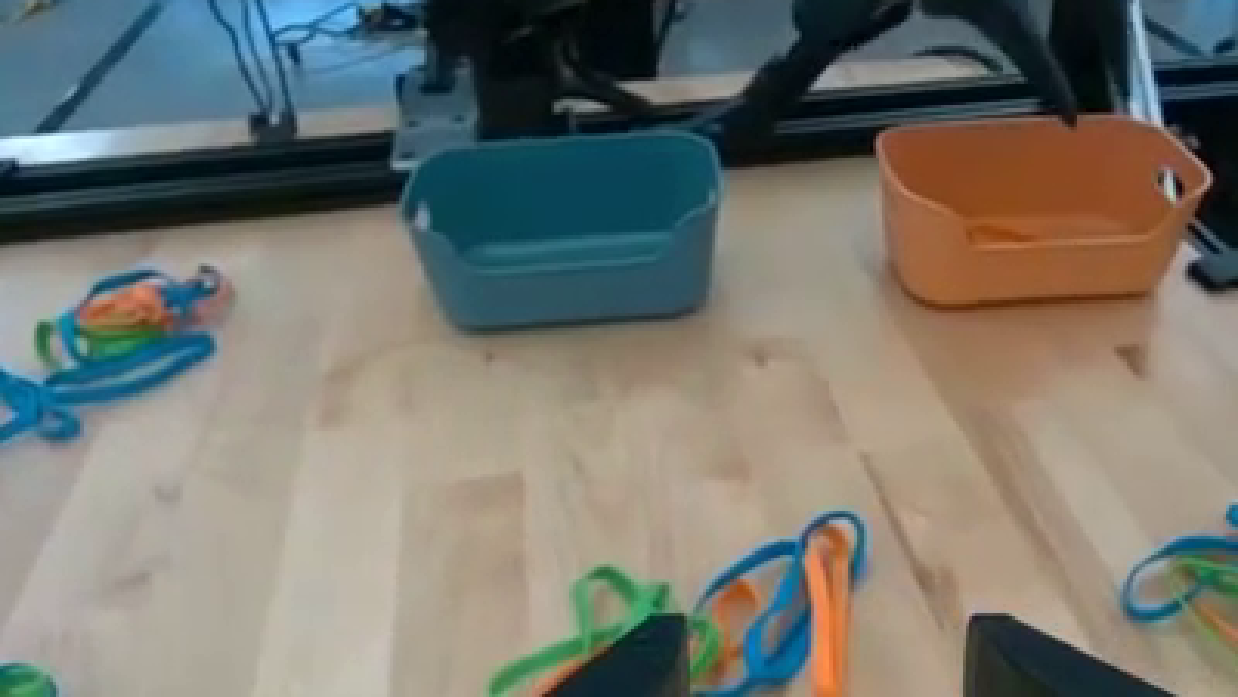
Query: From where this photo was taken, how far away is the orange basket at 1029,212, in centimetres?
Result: 56.2 centimetres
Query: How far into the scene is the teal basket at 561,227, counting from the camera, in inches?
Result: 21.7 inches
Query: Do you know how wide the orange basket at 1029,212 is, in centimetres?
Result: 14.9 centimetres
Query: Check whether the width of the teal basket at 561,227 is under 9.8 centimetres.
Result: No
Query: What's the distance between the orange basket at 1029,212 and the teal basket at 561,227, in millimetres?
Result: 261 millimetres
